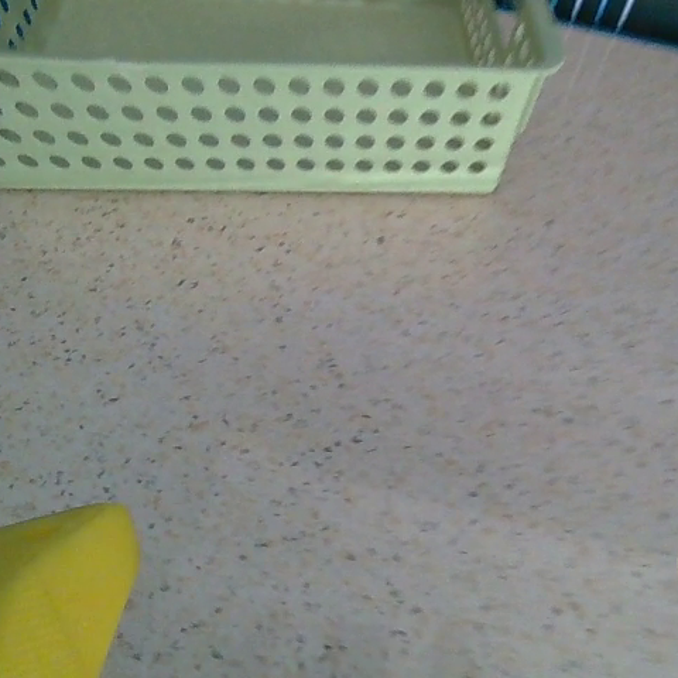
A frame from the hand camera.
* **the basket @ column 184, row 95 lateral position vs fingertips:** Left: 0.097 metres.
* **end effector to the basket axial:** 0.187 metres.
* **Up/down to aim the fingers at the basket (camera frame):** Up.
